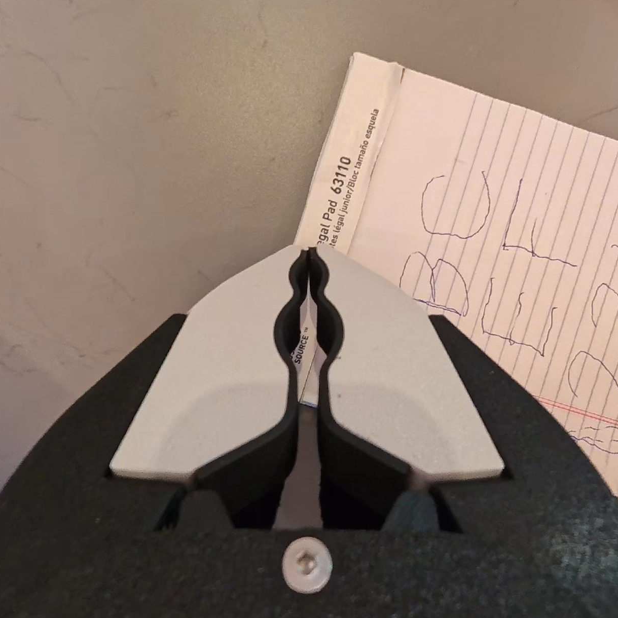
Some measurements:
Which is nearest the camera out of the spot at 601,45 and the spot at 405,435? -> spot at 405,435
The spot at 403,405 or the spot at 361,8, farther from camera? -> spot at 361,8
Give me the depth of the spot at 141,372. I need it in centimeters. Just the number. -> 8.2
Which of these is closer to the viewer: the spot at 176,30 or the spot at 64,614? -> spot at 64,614
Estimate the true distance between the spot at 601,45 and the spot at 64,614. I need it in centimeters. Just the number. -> 21.7
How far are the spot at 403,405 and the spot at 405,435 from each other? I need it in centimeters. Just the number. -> 0.6
